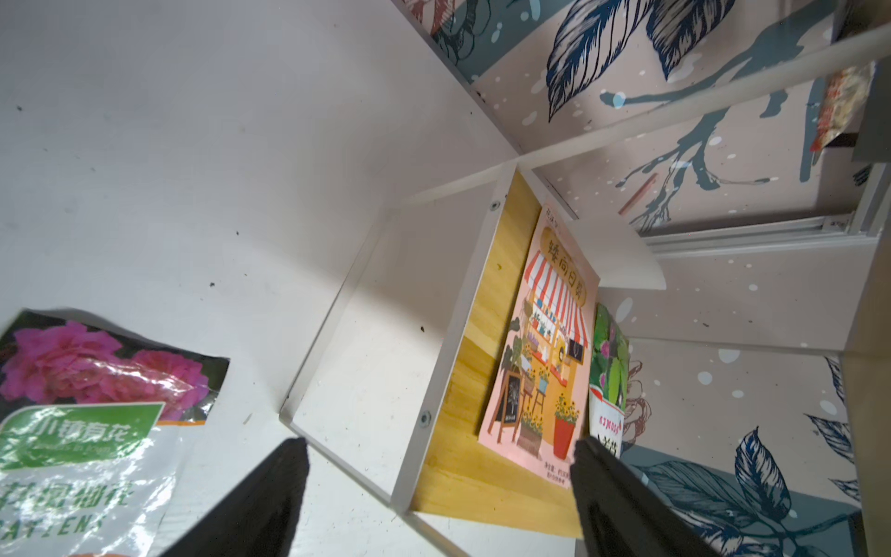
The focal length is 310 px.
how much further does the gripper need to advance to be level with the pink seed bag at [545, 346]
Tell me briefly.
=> Approximately 111 mm.
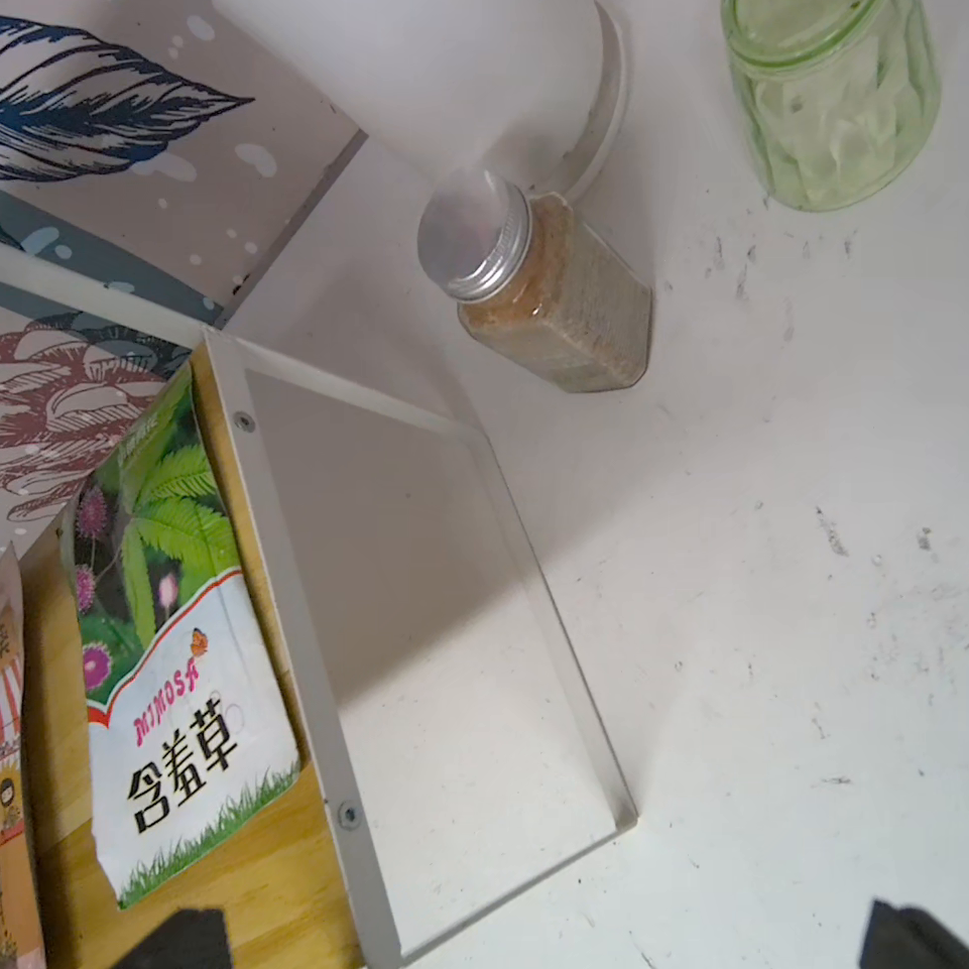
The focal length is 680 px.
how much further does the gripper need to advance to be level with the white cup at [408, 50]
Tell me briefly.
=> Approximately 246 mm.
